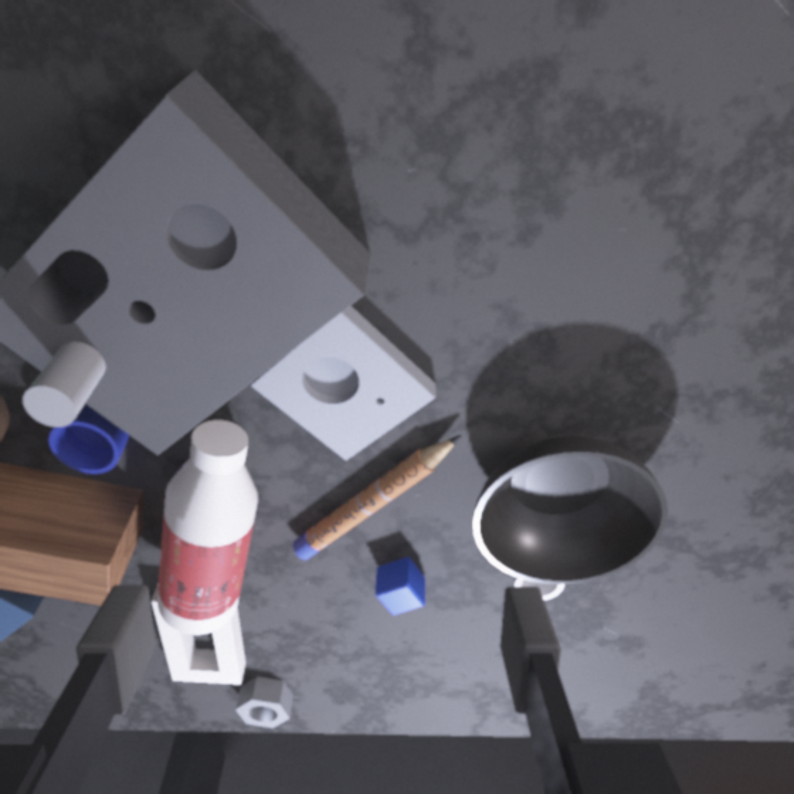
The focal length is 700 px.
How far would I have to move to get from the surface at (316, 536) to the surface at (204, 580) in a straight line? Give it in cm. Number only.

7.3

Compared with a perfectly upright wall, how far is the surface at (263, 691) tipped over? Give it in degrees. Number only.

0

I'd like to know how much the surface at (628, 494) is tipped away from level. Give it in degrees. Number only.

47

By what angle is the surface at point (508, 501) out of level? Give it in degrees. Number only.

36

